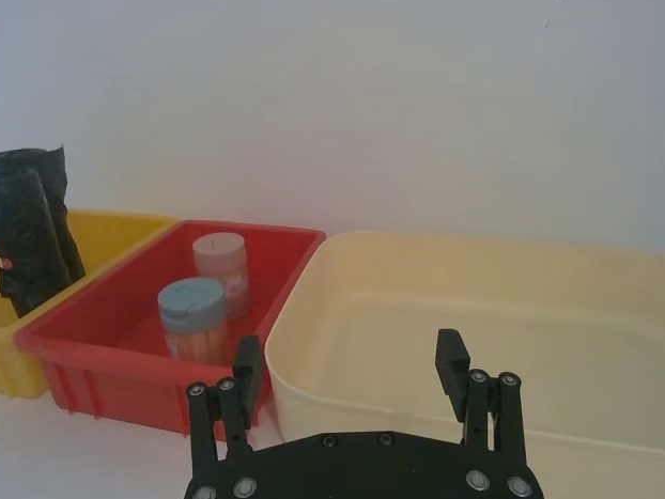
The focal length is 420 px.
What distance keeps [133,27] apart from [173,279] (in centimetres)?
29.4

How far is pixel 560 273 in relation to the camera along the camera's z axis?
0.428 metres

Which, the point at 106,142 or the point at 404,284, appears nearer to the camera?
the point at 404,284

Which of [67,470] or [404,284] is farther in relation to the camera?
[404,284]

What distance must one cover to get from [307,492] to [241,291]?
327 mm

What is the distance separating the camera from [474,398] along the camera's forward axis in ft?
0.459

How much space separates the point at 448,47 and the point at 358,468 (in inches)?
16.43

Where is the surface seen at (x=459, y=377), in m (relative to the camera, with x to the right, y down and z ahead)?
(0.045, 0.046, 0.150)

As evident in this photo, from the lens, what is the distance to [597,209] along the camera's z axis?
450mm

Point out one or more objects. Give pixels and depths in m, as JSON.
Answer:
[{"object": "cream tub", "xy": [543, 315], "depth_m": 0.429}]

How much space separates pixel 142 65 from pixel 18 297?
0.298 meters

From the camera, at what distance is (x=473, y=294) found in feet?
1.470

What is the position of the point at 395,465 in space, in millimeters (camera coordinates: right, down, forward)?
(16, 54, 104)

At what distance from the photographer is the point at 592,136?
0.419 metres

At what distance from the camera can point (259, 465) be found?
0.346ft

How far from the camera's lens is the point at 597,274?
1.378 feet

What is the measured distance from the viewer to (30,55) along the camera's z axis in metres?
0.521

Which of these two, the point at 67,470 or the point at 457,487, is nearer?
the point at 457,487
